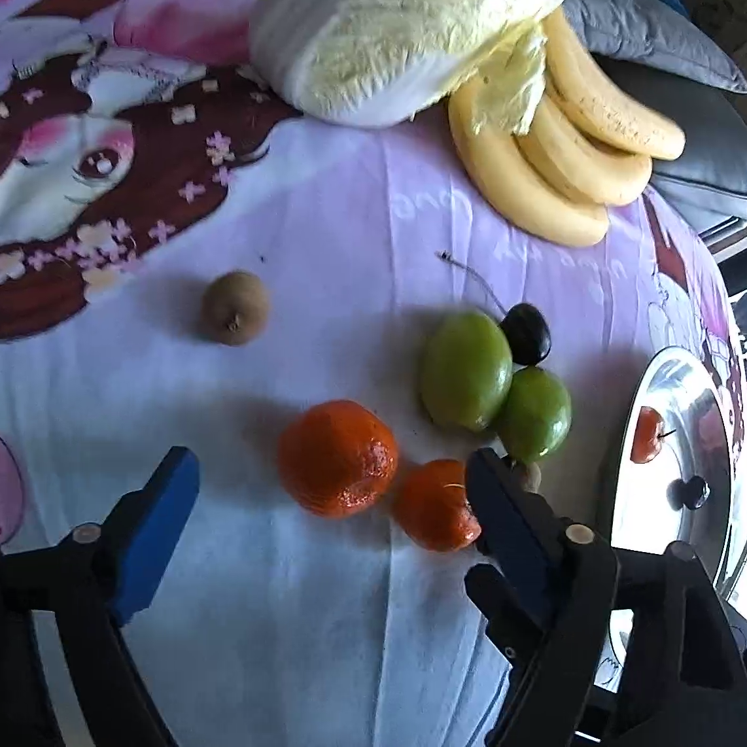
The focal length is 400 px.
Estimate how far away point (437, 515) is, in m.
0.13
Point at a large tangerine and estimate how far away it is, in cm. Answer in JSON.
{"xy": [338, 458], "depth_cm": 11.9}
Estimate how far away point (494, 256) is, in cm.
20.6
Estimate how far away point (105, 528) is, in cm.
7.0
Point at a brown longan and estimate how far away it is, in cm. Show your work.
Location: (235, 307)
Edges: (226, 344), (243, 271)
Size in pixels = √((243 − 226)² + (344 − 271)²) = 75 px
Physical size ≈ 2.6 cm
Distance from the camera = focal length × physical size / size in pixels = 400 × 2.6 / 75 = 13.9 cm
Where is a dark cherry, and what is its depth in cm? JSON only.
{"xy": [526, 333], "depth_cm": 17.3}
